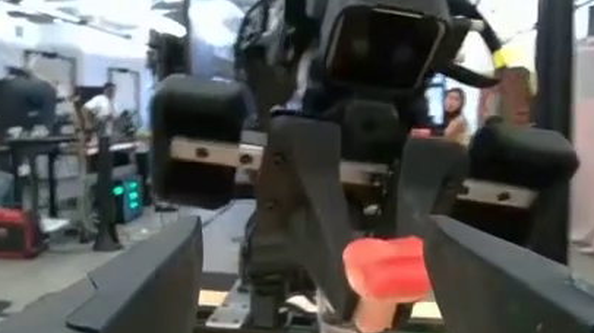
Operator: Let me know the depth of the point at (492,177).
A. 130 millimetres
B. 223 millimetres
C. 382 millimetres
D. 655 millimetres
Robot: B
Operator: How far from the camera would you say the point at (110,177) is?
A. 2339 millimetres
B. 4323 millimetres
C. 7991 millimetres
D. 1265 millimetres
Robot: B
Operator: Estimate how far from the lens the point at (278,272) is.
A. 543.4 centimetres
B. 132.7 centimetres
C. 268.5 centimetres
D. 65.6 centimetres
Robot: D
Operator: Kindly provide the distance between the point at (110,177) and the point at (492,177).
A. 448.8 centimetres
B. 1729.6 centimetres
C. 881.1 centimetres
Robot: A
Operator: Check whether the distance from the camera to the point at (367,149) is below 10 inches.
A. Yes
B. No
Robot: A
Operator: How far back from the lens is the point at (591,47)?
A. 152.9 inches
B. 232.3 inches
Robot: A
